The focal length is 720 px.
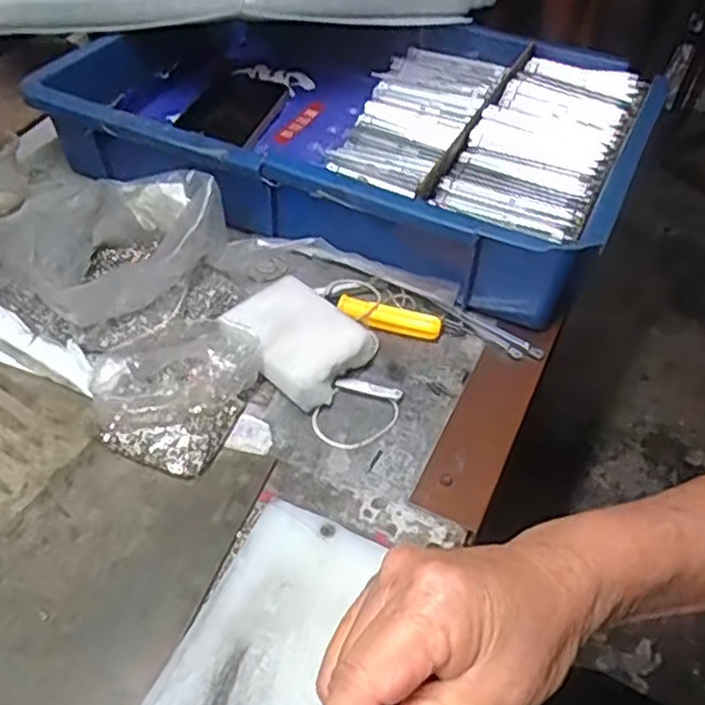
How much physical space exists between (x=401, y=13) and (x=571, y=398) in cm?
80.1

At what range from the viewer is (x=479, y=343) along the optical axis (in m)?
0.47

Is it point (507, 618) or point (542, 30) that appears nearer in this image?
point (507, 618)

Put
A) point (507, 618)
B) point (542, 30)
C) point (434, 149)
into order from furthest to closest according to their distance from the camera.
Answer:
point (542, 30) > point (434, 149) > point (507, 618)

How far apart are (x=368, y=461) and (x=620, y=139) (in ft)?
1.02

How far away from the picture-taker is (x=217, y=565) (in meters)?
0.35

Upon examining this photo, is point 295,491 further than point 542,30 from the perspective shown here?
No

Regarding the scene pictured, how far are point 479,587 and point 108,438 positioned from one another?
24.1cm

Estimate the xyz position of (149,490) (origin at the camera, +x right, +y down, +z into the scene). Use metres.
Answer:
(-0.108, 0.073, 0.382)

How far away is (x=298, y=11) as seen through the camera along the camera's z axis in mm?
577

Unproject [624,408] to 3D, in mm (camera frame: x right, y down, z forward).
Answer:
(471, 97, 1245)

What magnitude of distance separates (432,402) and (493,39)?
34.8cm

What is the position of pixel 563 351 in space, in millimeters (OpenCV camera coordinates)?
(382, -2, 1303)

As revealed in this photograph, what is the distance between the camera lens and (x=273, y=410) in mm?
424

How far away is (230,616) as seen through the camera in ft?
1.08

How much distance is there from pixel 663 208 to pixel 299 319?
1.39 m

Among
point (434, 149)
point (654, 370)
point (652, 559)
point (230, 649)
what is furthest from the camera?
point (654, 370)

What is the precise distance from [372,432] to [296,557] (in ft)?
0.30

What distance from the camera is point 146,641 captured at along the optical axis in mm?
328

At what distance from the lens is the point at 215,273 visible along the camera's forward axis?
48.3 centimetres

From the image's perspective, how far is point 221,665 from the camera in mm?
314

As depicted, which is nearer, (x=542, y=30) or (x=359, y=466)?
(x=359, y=466)

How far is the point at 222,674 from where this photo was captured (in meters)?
0.31
